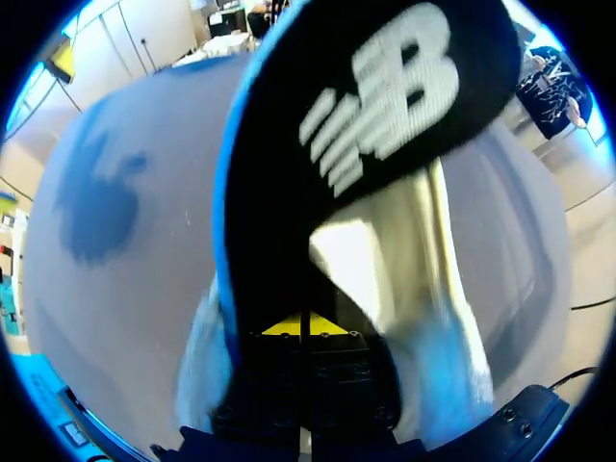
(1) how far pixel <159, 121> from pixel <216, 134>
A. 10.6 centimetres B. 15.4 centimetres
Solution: A. 10.6 centimetres
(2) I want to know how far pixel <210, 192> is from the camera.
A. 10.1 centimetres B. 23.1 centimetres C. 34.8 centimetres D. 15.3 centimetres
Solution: D. 15.3 centimetres
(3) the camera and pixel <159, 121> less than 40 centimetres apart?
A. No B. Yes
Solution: B. Yes
